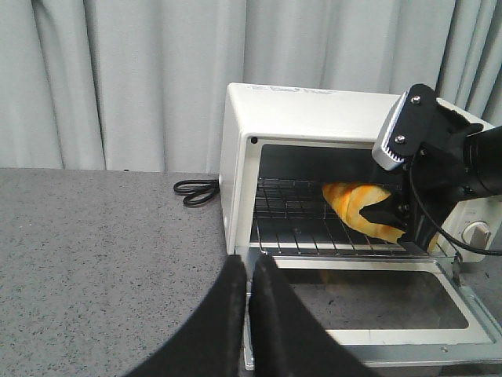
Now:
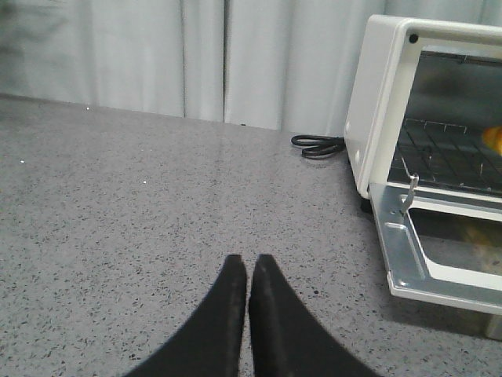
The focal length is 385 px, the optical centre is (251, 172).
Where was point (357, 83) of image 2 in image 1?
[224, 141]
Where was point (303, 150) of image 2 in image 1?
[185, 199]
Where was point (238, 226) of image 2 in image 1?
[124, 307]
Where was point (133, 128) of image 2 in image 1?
[8, 193]
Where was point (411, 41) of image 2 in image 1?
[252, 142]
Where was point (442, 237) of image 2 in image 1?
[294, 281]
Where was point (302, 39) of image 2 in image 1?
[173, 91]
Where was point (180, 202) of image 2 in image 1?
[65, 289]
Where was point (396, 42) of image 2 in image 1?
[241, 144]
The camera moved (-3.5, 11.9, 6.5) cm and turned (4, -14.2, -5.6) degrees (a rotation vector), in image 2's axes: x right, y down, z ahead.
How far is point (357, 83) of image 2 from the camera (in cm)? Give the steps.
Match in image 1: (224, 141)
Lens distortion: small
Without the rotation = (224, 141) rotated by (-4, 14.2, 5.6) degrees = (322, 170)
Disparity in y = 170 − 83 = 87 px
Pixels from centre = 170 − 172 = -2 px
Depth = (focal length × move down − pixels from centre × move ahead) ÷ disparity = (385 × 11.9 − (-2) × 6.5) ÷ 87 = (4581.5 − (-13)) ÷ 87 = 4594.5 ÷ 87 = 52.8 cm
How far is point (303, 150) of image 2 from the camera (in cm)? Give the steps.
Match in image 1: (185, 199)
Lens distortion: small
Without the rotation = (185, 199) rotated by (-4, 14.2, 5.6) degrees = (277, 224)
Disparity in y = 224 − 150 = 74 px
Pixels from centre = 224 − 172 = 52 px
Depth = (focal length × move down − pixels from centre × move ahead) ÷ disparity = (385 × 11.9 − 52 × 6.5) ÷ 74 = (4581.5 − 338) ÷ 74 = 4243.5 ÷ 74 = 57.3 cm
